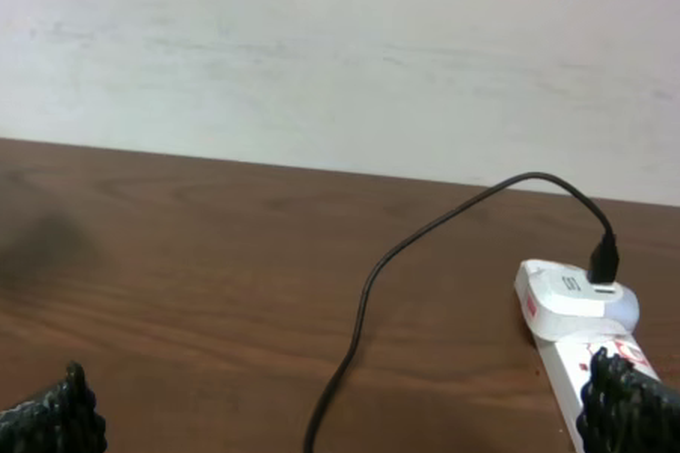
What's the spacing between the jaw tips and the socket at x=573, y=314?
Distance is 27.6 cm.
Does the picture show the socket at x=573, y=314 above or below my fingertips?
The socket at x=573, y=314 appears above the fingertips in the picture.
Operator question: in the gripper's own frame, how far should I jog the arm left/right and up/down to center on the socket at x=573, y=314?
Move 15.8 cm to the right and 10.7 cm down.
